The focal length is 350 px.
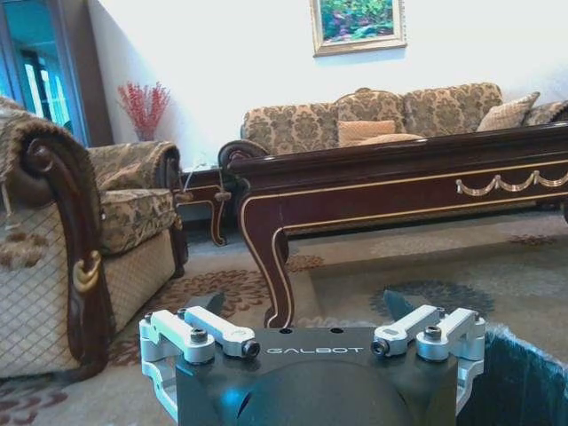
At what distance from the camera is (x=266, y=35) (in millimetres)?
2917

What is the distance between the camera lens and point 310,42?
115.43 inches

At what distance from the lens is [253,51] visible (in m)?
2.93

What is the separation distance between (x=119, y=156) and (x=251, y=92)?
65.36 inches

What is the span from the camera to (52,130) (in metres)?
0.80

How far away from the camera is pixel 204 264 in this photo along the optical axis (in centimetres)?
188.9

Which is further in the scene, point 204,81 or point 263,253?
point 204,81

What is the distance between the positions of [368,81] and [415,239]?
1.67 m

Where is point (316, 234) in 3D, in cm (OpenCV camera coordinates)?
(19.1, 10.8, 221.3)

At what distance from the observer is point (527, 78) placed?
3009 mm

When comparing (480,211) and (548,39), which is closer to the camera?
(480,211)

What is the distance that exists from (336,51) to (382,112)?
27.64 inches

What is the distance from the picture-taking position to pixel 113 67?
292.4 centimetres

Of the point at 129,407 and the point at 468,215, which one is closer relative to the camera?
the point at 129,407

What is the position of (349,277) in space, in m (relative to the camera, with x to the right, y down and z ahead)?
(0.258, 0.245, 1.436)

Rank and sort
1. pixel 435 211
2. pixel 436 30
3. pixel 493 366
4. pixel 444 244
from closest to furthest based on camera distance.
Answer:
pixel 493 366 → pixel 435 211 → pixel 444 244 → pixel 436 30

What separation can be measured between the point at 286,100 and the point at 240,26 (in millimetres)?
716

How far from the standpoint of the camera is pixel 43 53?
8.428ft

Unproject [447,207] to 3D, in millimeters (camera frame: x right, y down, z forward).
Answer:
(454, -29, 980)

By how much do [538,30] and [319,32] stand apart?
186.6 centimetres

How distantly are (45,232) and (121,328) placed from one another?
0.41 metres

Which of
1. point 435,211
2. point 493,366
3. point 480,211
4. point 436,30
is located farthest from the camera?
point 436,30

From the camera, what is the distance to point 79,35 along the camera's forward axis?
2643mm
